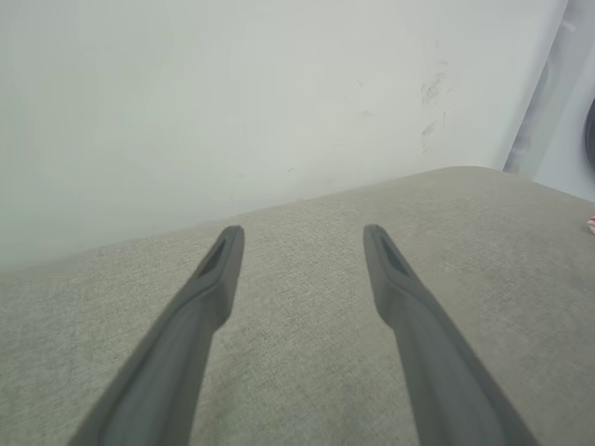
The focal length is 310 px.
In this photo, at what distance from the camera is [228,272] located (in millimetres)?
84

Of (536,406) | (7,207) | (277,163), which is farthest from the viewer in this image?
(277,163)

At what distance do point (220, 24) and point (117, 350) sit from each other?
1.230 feet

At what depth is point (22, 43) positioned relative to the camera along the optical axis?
0.289 meters

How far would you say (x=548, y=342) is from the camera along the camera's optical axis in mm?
182

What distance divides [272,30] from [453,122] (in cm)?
51.5

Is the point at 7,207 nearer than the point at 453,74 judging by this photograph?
Yes

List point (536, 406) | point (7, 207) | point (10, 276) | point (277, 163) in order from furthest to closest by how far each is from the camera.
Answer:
point (277, 163) → point (7, 207) → point (10, 276) → point (536, 406)

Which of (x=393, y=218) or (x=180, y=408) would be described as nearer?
(x=180, y=408)

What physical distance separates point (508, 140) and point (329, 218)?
877 millimetres

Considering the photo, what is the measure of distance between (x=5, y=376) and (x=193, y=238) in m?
0.153

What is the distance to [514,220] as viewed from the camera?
328 millimetres

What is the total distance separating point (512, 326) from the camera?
0.192 metres

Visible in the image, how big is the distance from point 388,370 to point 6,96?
0.421 meters

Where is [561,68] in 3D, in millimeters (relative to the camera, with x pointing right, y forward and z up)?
(741, 776, 436)

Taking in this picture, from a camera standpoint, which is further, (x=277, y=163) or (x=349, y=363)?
(x=277, y=163)

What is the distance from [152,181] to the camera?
1.365ft

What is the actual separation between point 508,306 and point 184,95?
410mm

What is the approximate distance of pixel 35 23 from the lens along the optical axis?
0.943ft

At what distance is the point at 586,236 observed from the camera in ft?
1.016

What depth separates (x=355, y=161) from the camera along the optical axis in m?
0.601

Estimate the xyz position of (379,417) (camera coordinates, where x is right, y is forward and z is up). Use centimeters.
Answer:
(3.9, 14.3, -9.2)

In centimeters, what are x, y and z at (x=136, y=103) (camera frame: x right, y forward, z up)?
(-19.1, 36.4, 14.3)
